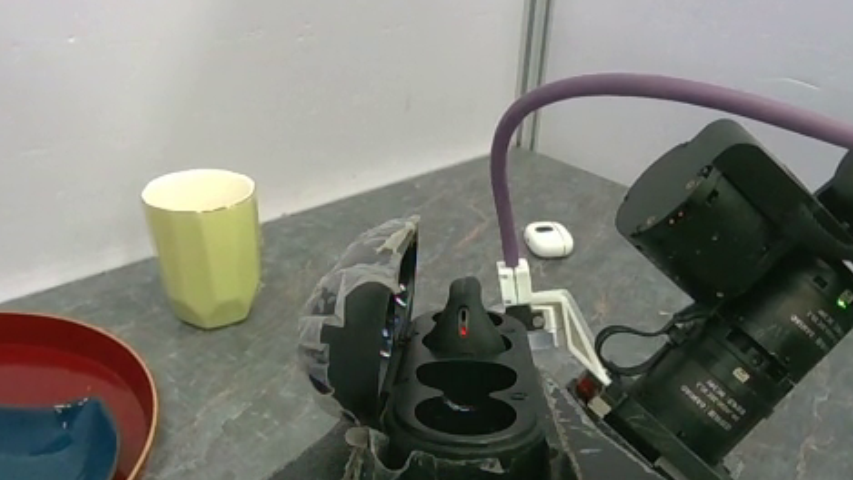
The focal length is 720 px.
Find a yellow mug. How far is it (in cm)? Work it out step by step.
Location: (200, 208)
Endpoints: (196, 169), (212, 328)
Size in the image = √((212 - 196)² + (328 - 169)²) = 160 px
Physical size ≈ 12.9 cm
Distance = focal length × physical size / size in the image = 720 × 12.9 / 160 = 58.0 cm
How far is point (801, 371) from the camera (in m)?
0.313
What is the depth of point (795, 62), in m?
0.761
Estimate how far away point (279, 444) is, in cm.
47.7
